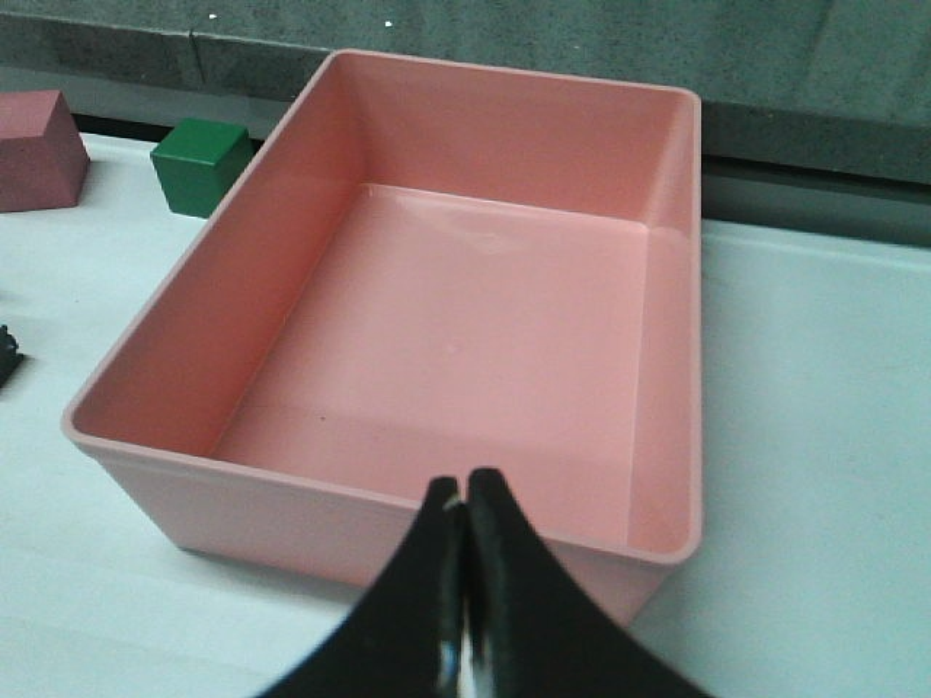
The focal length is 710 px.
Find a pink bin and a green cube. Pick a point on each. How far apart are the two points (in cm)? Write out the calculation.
Pink bin: pixel (441, 282), depth: about 47.0 cm
Green cube: pixel (198, 160), depth: about 47.7 cm
Offset across the image: about 18.0 cm
Depth offset = 47.7 - 47.0 = 0.7 cm
Straight-line distance = sqrt(offset across the image^2 + depth offset^2) = sqrt(18.0^2 + 0.7^2) = 18.0 cm
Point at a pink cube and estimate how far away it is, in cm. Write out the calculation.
Location: (44, 156)
Opposite edges: (44, 90), (44, 208)
Size in pixels = 208 - 90 = 118 px
Real size: about 8.2 cm
Distance = focal length * real size / size in pixels = 710 * 8.2 / 118 = 49.3 cm
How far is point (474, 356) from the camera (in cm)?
42.8
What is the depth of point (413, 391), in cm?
40.9
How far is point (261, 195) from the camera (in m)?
0.394
